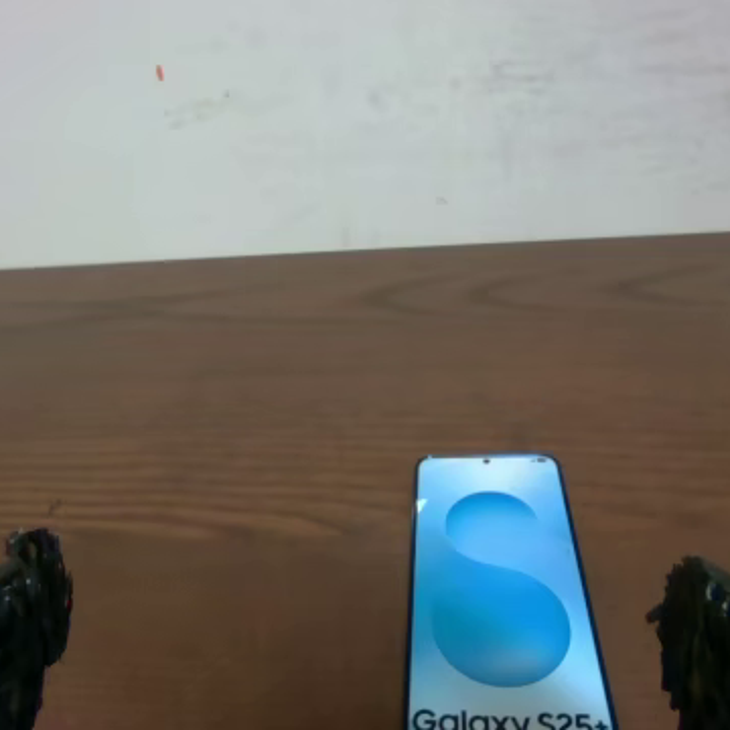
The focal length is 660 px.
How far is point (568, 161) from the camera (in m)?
0.56
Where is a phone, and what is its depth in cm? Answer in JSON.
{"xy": [505, 655], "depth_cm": 25.3}
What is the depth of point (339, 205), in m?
0.59
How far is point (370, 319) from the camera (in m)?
0.50
